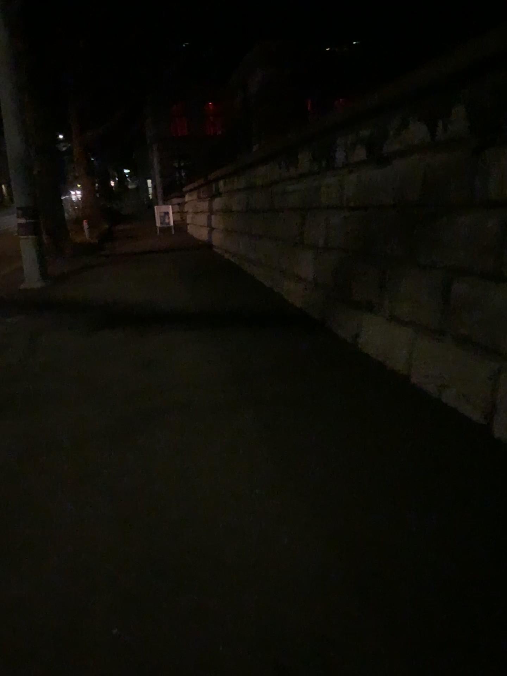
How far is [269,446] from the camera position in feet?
11.5

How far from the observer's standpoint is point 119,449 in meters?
3.64

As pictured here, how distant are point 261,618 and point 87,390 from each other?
3.15 metres

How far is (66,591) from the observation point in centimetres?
231

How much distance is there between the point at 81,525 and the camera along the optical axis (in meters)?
2.78

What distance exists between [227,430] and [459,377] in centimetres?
163

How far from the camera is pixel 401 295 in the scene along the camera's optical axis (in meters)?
4.70

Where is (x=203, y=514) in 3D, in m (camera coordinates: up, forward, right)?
(-0.92, 2.80, -0.24)

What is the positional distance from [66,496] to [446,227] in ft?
10.0

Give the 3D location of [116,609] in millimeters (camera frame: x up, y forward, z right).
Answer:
(-1081, 2174, -527)

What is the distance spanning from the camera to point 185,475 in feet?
10.6

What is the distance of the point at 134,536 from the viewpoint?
2.65 m

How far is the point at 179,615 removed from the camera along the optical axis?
2.12 metres

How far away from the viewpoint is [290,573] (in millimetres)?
2301

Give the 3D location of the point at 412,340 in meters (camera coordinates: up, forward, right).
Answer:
(-0.08, 4.50, 1.28)
